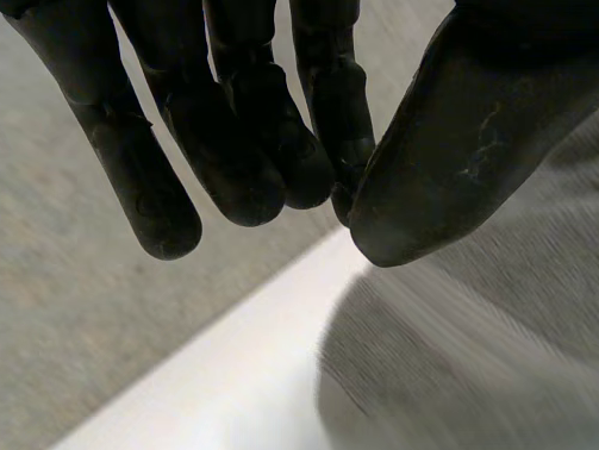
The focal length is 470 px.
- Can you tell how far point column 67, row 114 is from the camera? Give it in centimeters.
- 47.7 cm.
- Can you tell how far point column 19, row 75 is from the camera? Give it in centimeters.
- 46.1 cm.
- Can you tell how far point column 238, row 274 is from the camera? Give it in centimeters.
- 54.5 cm.
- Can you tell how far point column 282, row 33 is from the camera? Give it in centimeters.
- 55.4 cm.
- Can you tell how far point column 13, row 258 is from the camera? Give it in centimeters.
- 46.3 cm.
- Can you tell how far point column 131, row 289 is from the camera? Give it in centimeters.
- 50.4 cm.
